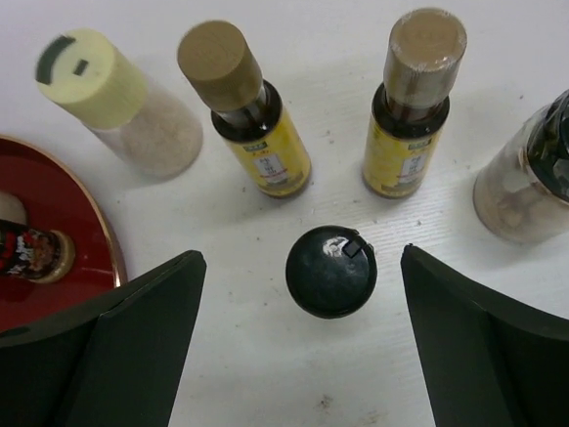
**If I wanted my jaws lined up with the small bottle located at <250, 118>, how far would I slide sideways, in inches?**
With respect to the gripper tips, the lateral displacement of the small bottle located at <250, 118> is 1.0 in to the left.

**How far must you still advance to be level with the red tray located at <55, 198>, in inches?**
The forward offset of the red tray located at <55, 198> from the gripper's fingertips along the tool axis is 4.9 in.

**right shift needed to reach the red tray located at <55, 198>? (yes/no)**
No

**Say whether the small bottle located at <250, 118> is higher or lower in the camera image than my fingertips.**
In the camera image, the small bottle located at <250, 118> appears higher than the fingertips.

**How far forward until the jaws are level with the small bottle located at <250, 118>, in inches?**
To be level with the small bottle located at <250, 118>, the gripper must still advance 2.6 in.

